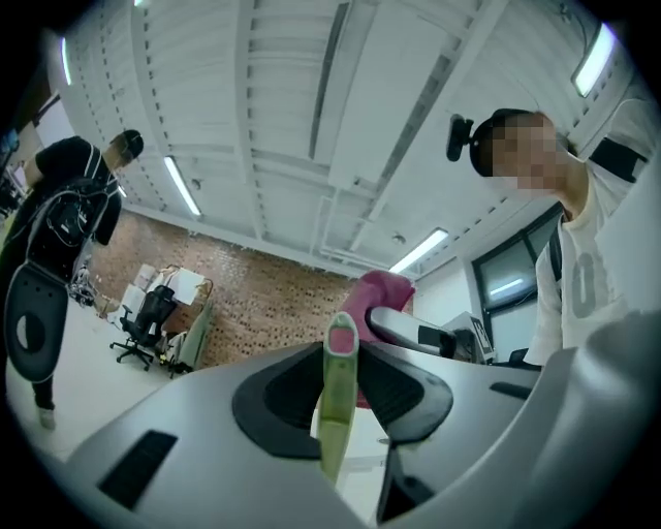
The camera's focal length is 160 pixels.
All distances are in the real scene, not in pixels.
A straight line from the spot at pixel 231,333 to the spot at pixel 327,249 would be 213.5 centimetres long.
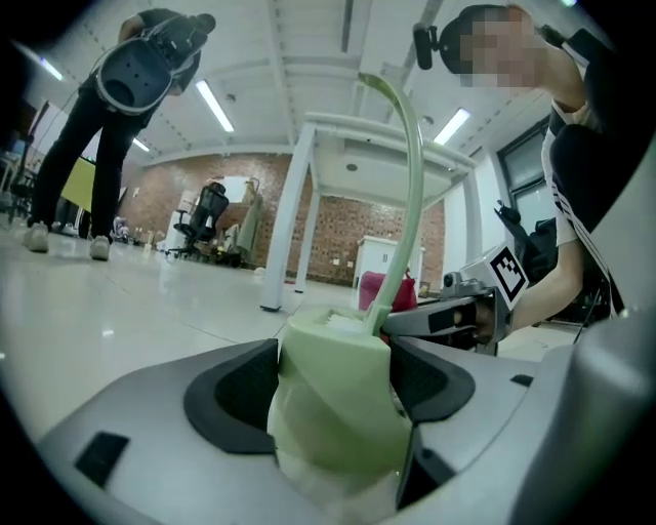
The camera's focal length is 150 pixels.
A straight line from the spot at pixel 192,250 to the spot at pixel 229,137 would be 292.8 centimetres long.
